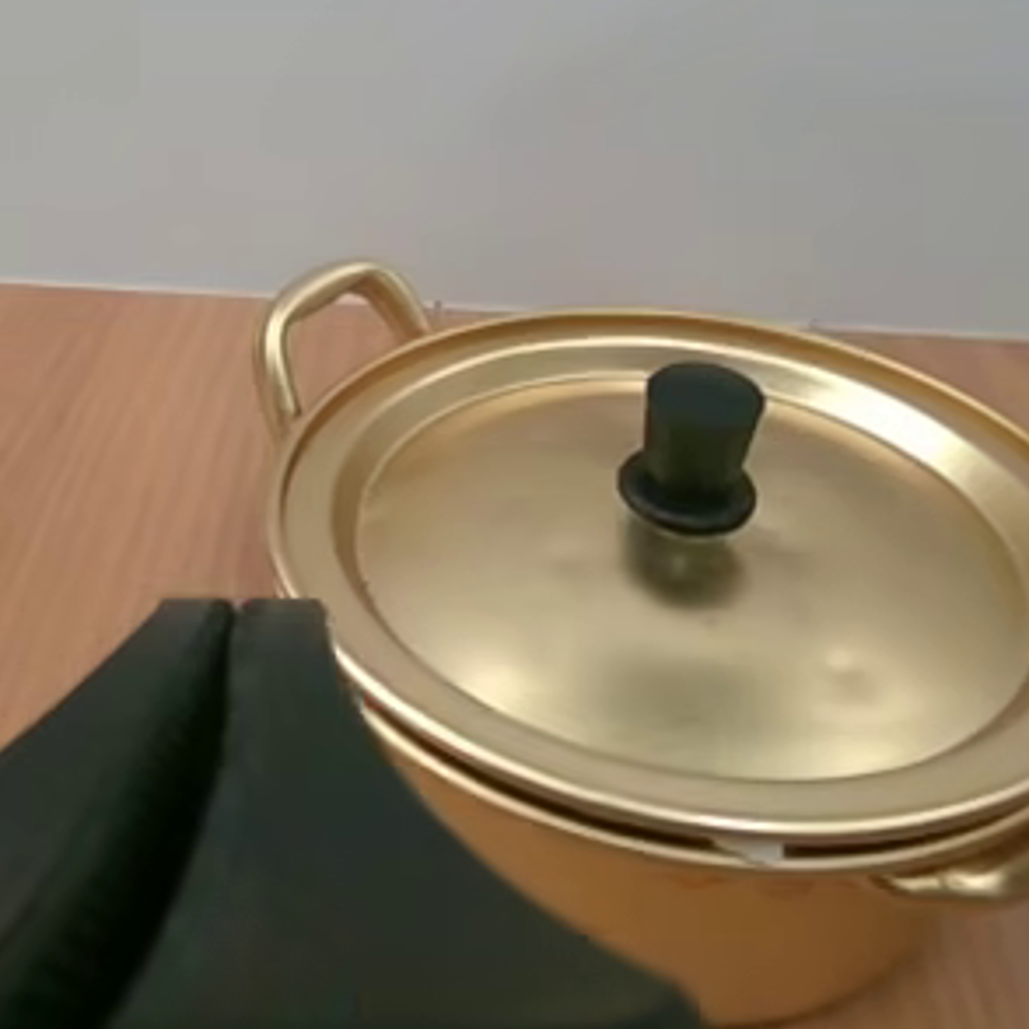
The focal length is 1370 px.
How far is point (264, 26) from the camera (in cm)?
46.0
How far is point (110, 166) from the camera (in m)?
0.489
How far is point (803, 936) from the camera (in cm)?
21.8
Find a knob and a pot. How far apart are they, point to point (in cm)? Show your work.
Knob: pixel (687, 484), depth ≈ 25.2 cm
Pot: pixel (757, 649), depth ≈ 22.7 cm
Gap in the image plane ≈ 2.5 cm
Depth gap = 25.2 - 22.7 = 2.5 cm
Straight-line distance = sqrt(gap in the image plane^2 + depth gap^2) = sqrt(2.5^2 + 2.5^2) = 3.5 cm
